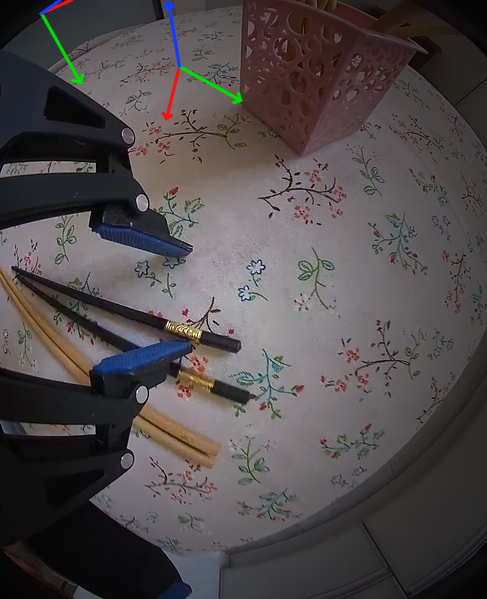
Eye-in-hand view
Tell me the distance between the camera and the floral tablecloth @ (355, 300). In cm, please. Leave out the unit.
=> 12.8
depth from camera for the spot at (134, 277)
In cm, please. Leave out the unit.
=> 12.4
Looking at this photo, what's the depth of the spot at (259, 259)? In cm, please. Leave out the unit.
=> 12.6
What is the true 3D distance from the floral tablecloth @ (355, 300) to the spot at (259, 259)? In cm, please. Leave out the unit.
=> 6.3
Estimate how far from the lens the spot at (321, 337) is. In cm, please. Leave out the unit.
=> 12.7
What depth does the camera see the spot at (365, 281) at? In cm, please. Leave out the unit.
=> 12.8
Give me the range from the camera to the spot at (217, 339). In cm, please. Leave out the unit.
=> 12.1
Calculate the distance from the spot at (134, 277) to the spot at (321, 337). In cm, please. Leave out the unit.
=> 11.5
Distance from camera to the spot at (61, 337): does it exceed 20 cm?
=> nope
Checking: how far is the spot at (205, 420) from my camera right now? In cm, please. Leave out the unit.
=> 12.5
